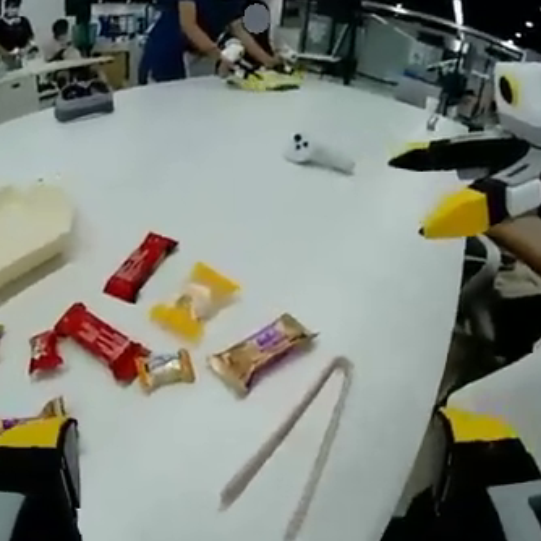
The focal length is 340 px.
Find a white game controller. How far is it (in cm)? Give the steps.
Position in the image: (302, 151)
Opposite edges: (287, 144), (350, 173)
Apparent span = √((350 − 287)² + (173 − 144)²) = 69 px
True span ≈ 12.7 cm
Distance = focal length × true span / apparent span = 340 × 12.7 / 69 = 62.6 cm
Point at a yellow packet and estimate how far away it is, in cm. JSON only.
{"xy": [209, 290], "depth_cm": 29.6}
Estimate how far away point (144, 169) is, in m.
0.532
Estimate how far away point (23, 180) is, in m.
0.483
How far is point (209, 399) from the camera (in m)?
0.230
